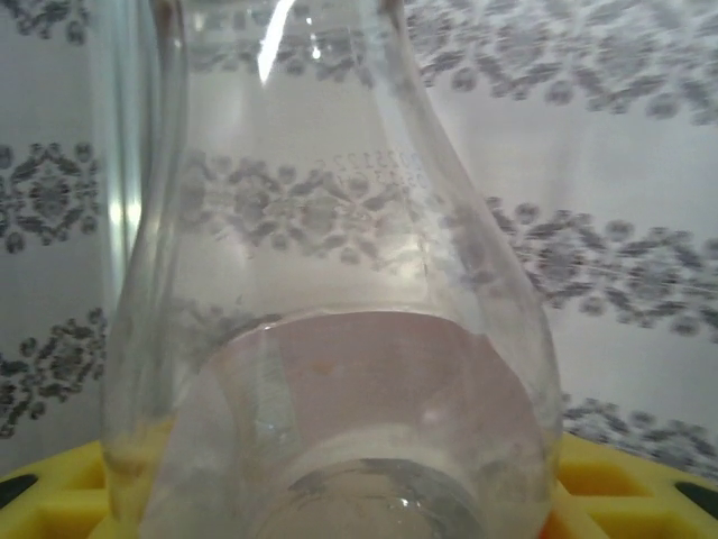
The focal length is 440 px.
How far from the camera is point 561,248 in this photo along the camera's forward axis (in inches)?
11.98

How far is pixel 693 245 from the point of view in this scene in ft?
0.926

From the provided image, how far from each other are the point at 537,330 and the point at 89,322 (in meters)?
0.361

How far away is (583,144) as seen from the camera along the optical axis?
0.282 meters

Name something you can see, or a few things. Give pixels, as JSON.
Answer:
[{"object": "clear bottle", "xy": [338, 338]}]

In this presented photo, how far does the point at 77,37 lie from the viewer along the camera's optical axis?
30.0cm

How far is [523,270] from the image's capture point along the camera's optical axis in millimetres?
316

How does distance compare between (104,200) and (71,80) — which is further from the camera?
(104,200)

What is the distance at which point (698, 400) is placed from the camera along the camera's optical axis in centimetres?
31.1

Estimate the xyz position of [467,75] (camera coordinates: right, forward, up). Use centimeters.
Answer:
(7.6, 28.7, 12.9)

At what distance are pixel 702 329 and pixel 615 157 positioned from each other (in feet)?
0.437

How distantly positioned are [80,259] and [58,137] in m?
0.094

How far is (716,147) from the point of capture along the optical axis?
0.866 ft

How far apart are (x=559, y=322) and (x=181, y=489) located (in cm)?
31.2

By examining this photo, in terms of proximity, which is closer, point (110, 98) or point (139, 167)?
point (110, 98)

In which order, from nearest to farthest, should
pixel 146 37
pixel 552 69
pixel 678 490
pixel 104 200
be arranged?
pixel 678 490
pixel 552 69
pixel 146 37
pixel 104 200

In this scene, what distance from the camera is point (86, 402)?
38.6 cm

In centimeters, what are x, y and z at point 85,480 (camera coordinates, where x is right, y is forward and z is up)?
(-3.9, 6.4, -3.0)
